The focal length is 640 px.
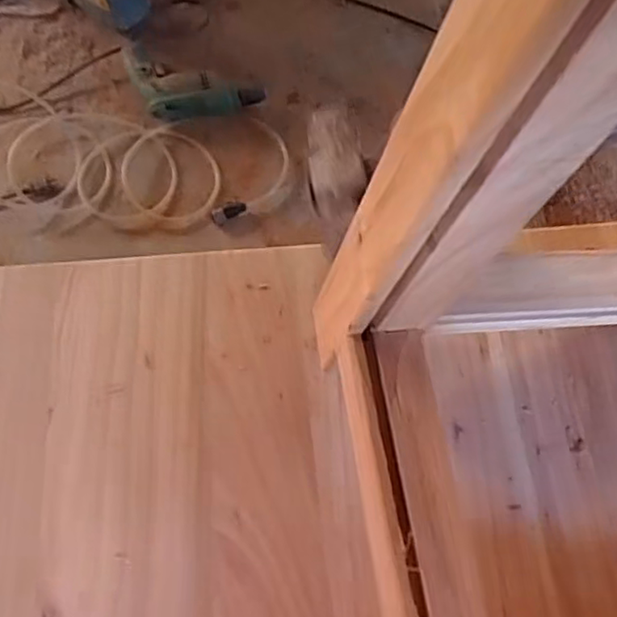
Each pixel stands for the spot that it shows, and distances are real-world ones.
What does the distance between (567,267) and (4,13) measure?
126.8 centimetres

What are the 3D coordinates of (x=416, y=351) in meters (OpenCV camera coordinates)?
(0.071, 0.028, 0.419)

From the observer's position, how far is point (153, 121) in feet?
3.870

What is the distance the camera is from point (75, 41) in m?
1.244

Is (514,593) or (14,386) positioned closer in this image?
(514,593)

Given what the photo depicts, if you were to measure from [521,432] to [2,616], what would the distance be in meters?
0.385

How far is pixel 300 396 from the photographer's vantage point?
1.651 feet

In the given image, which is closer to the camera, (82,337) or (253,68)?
(82,337)

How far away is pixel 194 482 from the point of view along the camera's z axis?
1.542 ft

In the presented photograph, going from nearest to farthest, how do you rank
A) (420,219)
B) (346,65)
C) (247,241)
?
(420,219) < (247,241) < (346,65)

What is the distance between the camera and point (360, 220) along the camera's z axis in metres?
0.375

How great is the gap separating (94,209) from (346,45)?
0.610 metres

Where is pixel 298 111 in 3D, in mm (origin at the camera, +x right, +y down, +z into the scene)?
(-19, -374, 1198)

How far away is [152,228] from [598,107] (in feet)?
3.124

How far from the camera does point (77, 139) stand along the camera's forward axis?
3.866 feet

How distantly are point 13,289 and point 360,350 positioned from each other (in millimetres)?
297

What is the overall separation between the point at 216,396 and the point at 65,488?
12.3cm

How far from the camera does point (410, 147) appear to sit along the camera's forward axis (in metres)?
0.294

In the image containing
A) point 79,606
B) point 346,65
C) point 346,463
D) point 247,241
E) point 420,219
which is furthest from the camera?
point 346,65

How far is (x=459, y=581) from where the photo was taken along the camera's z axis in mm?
383

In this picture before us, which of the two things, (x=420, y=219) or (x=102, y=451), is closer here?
(x=420, y=219)

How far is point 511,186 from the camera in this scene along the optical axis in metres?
0.274

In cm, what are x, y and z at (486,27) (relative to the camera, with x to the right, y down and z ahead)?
(6.3, -9.9, 21.8)
